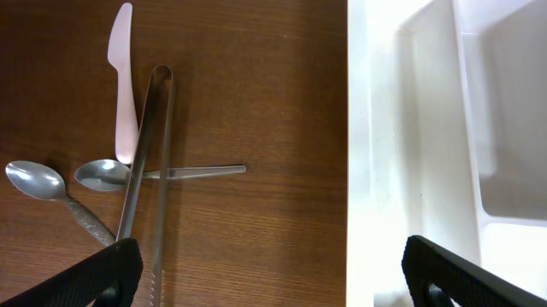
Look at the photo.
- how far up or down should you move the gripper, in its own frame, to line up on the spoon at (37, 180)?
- 5 cm down
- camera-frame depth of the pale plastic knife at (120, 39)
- around 28 cm
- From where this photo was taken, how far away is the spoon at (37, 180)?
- around 23 cm
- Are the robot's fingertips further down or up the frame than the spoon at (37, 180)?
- down
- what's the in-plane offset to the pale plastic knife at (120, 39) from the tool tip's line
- 16 cm to the left and 5 cm up
